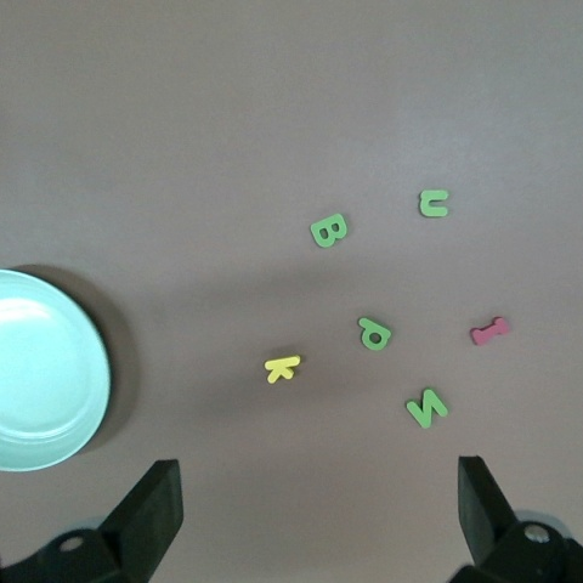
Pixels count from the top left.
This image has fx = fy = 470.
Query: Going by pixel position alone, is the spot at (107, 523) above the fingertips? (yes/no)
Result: No
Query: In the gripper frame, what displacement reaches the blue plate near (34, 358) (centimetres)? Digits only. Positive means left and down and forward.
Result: (29.6, 3.8, 29.3)
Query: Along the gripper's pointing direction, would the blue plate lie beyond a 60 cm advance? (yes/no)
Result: No
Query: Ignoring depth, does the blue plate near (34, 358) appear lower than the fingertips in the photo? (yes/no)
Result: No
